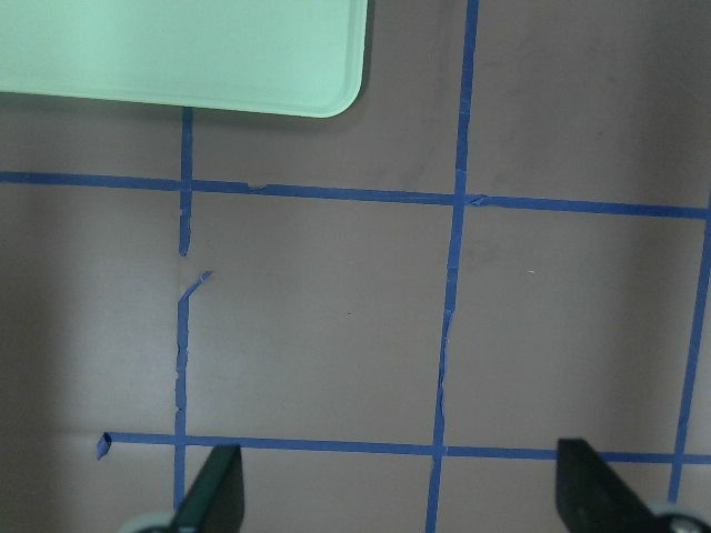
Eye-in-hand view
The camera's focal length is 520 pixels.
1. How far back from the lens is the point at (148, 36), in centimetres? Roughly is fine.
That's 44 centimetres.
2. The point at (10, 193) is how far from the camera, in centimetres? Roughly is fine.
Somewhere near 45 centimetres.
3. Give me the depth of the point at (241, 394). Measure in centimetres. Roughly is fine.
About 48 centimetres from the camera.
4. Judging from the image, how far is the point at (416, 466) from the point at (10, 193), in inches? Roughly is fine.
I get 18 inches.
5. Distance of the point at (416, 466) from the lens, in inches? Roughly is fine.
It's roughly 20 inches from the lens.
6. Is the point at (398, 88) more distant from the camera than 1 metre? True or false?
false
